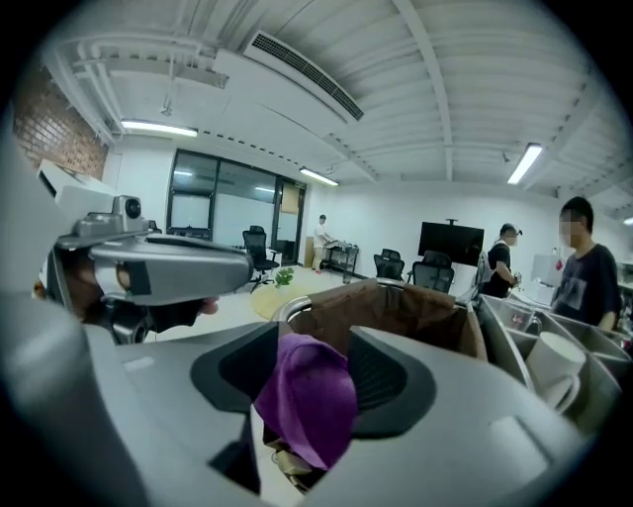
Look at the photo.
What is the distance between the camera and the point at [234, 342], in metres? Estimated at 0.06 m.
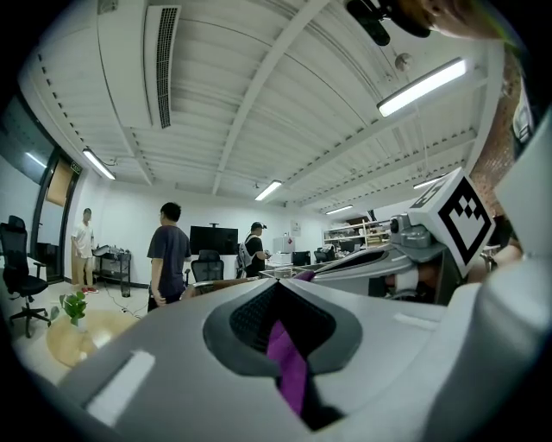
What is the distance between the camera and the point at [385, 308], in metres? Estimated at 0.05 m.
